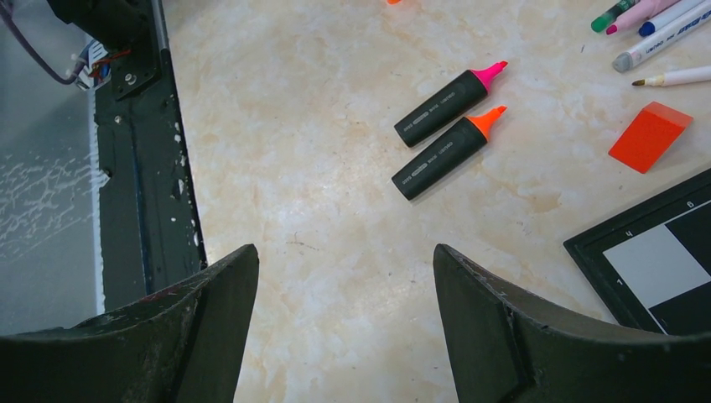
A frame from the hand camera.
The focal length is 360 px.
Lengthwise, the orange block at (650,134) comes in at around 44 millimeters.
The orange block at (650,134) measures 27 millimeters across.
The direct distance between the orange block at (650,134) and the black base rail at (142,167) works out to 457 millimeters.
